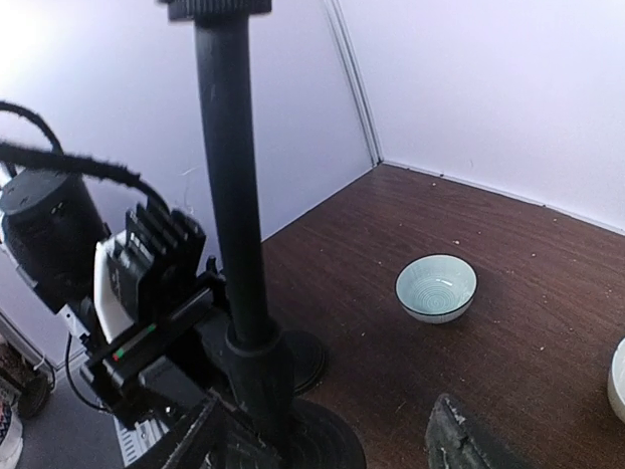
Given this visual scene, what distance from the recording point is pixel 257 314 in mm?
98

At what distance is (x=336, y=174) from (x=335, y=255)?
0.324 m

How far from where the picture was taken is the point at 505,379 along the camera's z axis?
340mm

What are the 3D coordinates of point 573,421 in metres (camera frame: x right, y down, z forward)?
(0.287, 0.208, 0.260)

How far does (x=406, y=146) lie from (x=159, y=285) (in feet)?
2.628

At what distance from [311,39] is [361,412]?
780 millimetres

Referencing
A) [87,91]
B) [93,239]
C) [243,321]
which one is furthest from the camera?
[87,91]

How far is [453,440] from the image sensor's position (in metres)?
0.071

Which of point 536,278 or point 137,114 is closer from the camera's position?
point 536,278

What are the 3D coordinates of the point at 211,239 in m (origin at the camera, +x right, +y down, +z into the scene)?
(-0.229, 0.011, 0.753)

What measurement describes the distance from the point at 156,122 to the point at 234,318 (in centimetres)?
63.4

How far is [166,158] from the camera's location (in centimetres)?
64.3

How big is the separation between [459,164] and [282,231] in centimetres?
43.2

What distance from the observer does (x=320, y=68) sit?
2.540 feet

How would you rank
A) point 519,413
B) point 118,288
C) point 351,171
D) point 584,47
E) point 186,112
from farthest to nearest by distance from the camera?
point 351,171, point 186,112, point 584,47, point 519,413, point 118,288

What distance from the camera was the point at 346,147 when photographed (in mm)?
892

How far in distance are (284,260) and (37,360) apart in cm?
62.8

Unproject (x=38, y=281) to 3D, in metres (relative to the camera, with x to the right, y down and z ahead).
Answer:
(-0.172, 0.030, 0.165)

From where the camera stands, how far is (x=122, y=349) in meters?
0.149

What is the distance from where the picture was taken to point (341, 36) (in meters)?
0.760

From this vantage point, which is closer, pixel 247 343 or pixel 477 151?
pixel 247 343

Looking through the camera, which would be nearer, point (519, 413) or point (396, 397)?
point (519, 413)

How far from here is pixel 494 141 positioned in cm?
60.1
